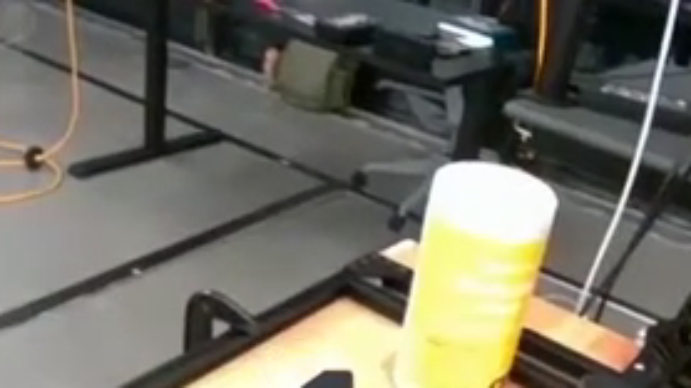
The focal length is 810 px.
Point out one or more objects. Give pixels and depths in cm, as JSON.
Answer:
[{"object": "canister", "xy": [473, 289], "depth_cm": 66.9}]

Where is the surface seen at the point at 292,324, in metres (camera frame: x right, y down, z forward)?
(-0.054, 0.136, 0.832)

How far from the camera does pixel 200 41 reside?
503.2 cm

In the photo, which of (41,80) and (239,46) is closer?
(41,80)

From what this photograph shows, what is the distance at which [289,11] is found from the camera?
236.4cm

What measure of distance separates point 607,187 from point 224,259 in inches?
70.97

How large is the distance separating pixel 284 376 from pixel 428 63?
1.600 meters

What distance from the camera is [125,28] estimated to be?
16.728ft

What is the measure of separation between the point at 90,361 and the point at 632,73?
152.3 cm

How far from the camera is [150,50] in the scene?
3227 mm

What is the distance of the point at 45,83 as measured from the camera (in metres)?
4.010

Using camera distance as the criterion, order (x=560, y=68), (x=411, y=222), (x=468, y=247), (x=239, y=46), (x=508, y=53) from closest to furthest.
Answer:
(x=468, y=247) < (x=560, y=68) < (x=508, y=53) < (x=411, y=222) < (x=239, y=46)

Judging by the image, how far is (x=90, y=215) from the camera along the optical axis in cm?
285.7

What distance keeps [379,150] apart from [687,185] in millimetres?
2889

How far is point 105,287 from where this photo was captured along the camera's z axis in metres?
2.449

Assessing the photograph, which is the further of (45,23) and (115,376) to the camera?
(45,23)

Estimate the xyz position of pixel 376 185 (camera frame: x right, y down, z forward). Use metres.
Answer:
(0.139, -0.032, 3.476)

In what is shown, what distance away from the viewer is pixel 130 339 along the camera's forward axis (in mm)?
2225
